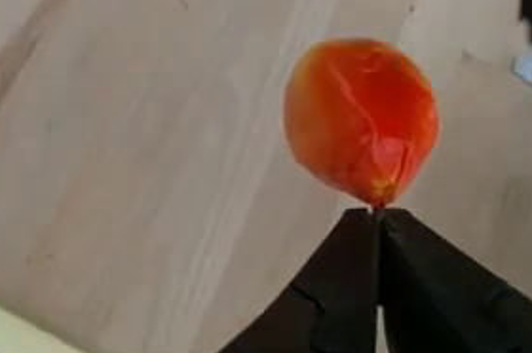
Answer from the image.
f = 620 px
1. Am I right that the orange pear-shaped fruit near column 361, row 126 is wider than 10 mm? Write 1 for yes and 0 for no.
1
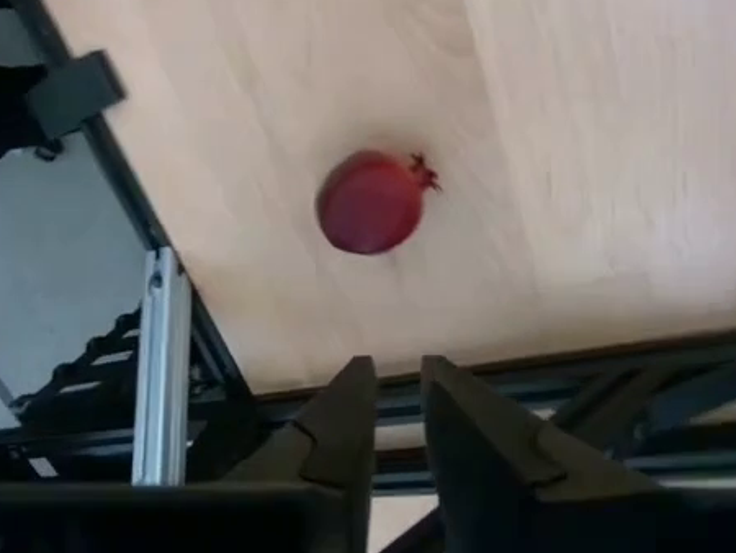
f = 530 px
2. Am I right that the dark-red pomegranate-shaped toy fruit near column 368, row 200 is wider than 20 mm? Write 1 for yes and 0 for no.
1
